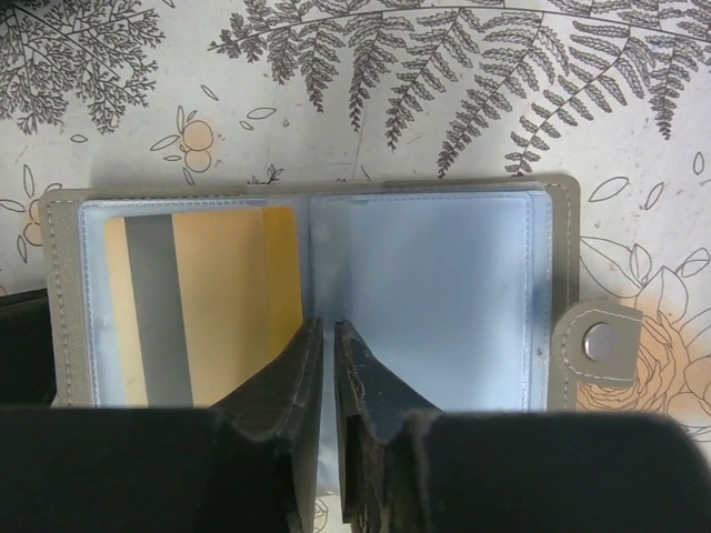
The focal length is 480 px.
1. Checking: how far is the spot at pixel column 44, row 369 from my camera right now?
About 5.6 inches
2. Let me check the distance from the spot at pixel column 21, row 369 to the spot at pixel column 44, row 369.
About 0.3 inches
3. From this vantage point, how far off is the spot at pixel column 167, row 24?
About 5.9 inches
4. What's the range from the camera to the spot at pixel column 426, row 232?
About 5.8 inches
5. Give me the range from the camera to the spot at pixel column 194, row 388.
About 5.6 inches
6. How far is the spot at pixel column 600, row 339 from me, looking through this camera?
About 5.5 inches
